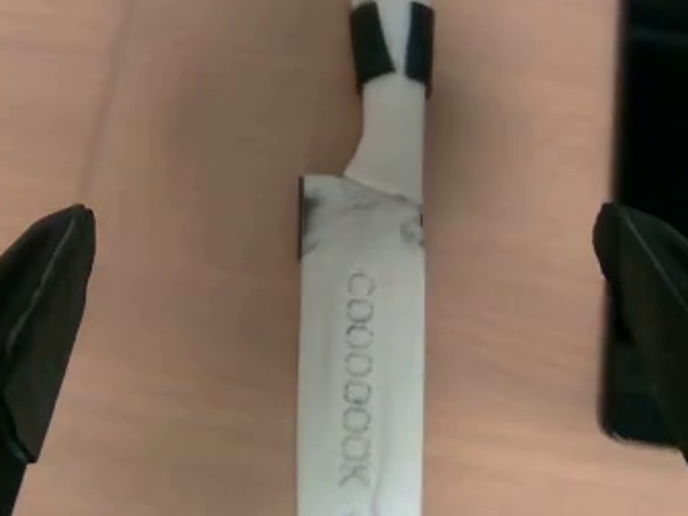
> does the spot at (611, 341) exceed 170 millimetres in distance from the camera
Yes
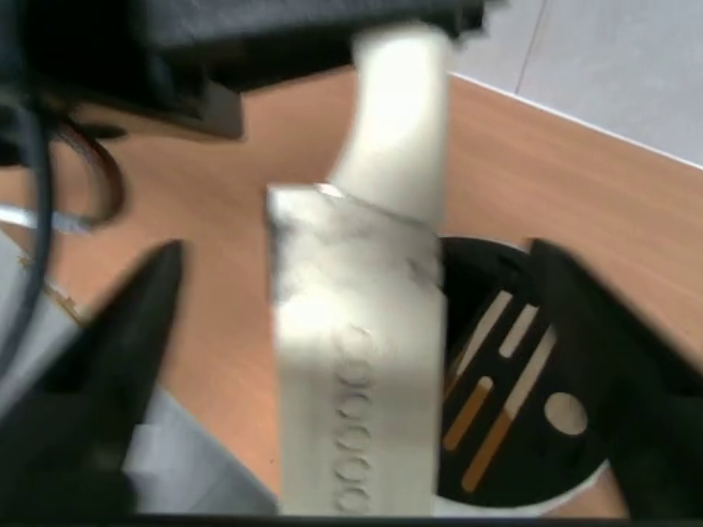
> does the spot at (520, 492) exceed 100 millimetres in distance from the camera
Yes
